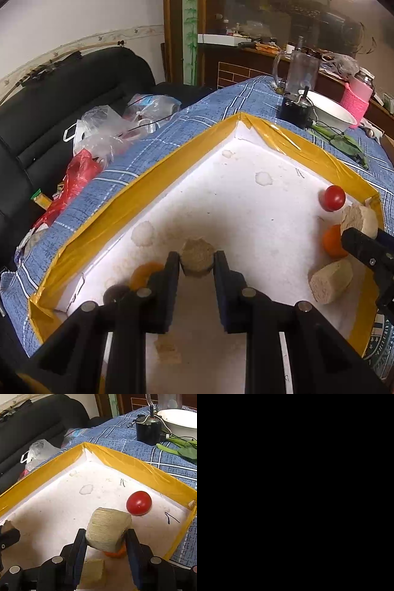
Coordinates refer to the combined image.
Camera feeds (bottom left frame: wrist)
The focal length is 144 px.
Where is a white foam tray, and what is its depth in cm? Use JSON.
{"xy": [187, 501], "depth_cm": 15.7}
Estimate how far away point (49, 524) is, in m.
0.20
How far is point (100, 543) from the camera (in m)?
0.10
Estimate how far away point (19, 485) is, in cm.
21.5
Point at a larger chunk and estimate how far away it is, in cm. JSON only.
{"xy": [107, 529], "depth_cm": 10.4}
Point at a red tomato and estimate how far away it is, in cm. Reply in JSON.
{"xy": [138, 502], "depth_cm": 16.8}
